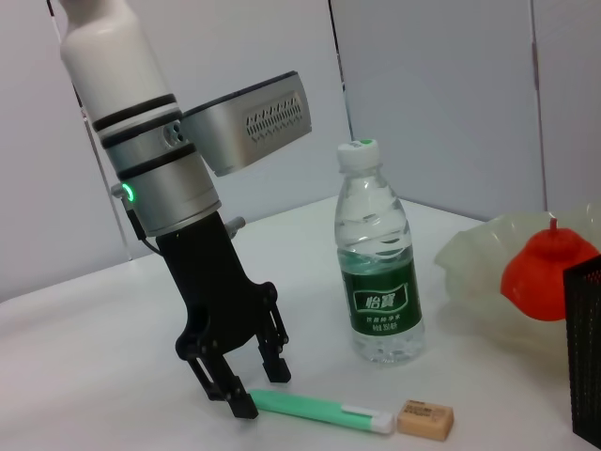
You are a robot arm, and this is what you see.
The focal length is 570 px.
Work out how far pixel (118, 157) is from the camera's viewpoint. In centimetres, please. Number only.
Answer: 35.0
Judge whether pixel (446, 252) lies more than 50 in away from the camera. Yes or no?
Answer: No
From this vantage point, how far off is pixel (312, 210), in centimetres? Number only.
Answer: 92.5
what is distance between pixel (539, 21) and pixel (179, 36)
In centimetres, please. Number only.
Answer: 49.1
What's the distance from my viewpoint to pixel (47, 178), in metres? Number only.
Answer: 0.806
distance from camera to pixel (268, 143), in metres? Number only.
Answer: 0.358
